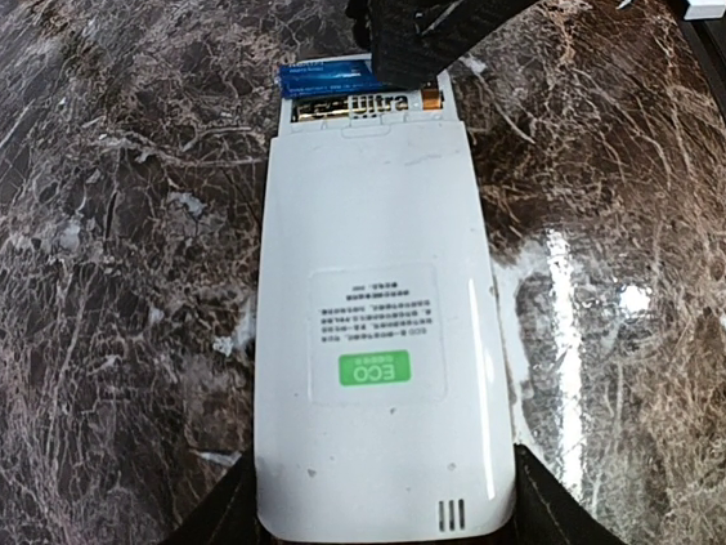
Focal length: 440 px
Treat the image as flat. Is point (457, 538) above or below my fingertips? below
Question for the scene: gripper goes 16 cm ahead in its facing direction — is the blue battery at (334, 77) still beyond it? nope
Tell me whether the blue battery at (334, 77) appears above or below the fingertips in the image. above
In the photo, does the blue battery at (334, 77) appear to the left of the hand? yep
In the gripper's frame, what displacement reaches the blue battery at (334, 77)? left: 1.6 cm, up: 7.9 cm, forward: 7.1 cm
